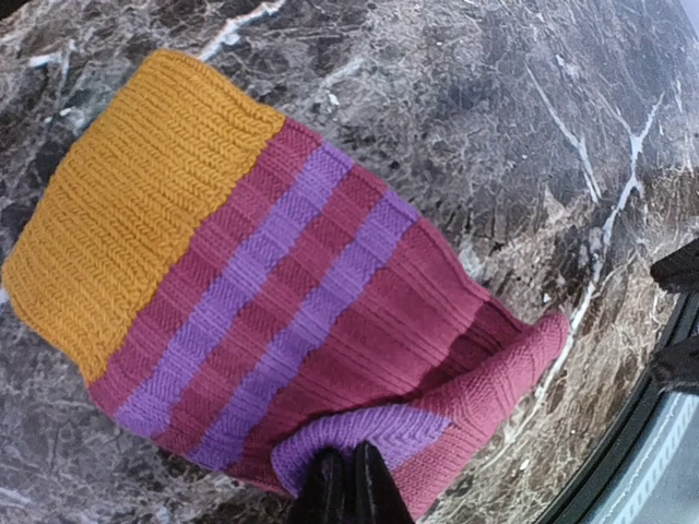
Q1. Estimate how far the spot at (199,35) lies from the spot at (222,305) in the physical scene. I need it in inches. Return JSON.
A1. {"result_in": 3.0}

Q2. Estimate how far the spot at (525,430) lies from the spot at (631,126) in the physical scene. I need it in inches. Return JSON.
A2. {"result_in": 7.1}

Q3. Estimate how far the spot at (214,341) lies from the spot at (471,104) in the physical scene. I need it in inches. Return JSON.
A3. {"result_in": 4.4}

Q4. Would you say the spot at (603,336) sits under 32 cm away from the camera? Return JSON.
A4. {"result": true}

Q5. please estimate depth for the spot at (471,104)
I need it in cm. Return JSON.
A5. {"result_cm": 12.0}

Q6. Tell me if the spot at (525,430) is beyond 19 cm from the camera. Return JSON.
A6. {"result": false}

